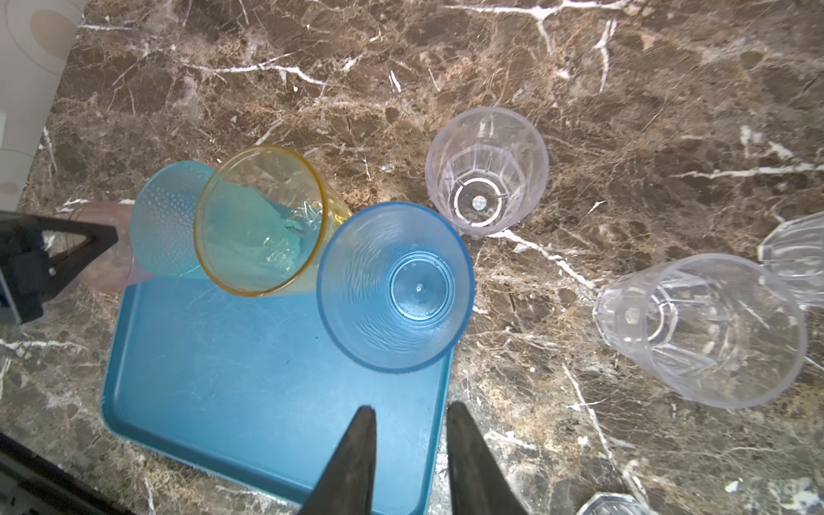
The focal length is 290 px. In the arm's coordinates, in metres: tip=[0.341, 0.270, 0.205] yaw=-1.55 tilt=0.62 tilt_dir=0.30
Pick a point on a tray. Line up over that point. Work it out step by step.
Tray: pixel (233, 387)
Going straight down, the gripper lands at: (446, 336)
Offset right in the image ≈ -0.228 m
Offset up in the image ≈ -0.054 m
Image right, in the arm's axes = (cos(yaw), sin(yaw)) = (cos(-1.55), sin(-1.55)) = (0.021, -1.000)
Image up, in the arm's axes = (-sin(yaw), cos(yaw)) = (1.000, 0.021)
Move = offset right × image right + offset up × image up = -0.228 × (0.021, -1.000) + (-0.054) × (1.000, 0.021) = (-0.059, 0.227) m
New position = tip + move = (0.341, 0.270) + (-0.059, 0.227) = (0.282, 0.497) m
Length of the move = √((-0.059)² + 0.227²) = 0.235 m
Lined up before the move (within 0.02 m)? 0.235 ≥ 0.02, so no
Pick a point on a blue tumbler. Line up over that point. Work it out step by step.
Blue tumbler: pixel (396, 280)
Going straight down, the gripper lands at: (446, 336)
Offset right in the image ≈ -0.049 m
Offset up in the image ≈ 0.051 m
Image right, in the arm's axes = (cos(yaw), sin(yaw)) = (cos(-1.55), sin(-1.55)) = (0.021, -1.000)
Image up, in the arm's axes = (-sin(yaw), cos(yaw)) = (1.000, 0.021)
Move = offset right × image right + offset up × image up = -0.049 × (0.021, -1.000) + 0.051 × (1.000, 0.021) = (0.050, 0.050) m
New position = tip + move = (0.341, 0.270) + (0.050, 0.050) = (0.391, 0.320) m
Length of the move = √(0.050² + 0.050²) = 0.071 m
Lined up before the move (within 0.02 m)? 0.071 ≥ 0.02, so no
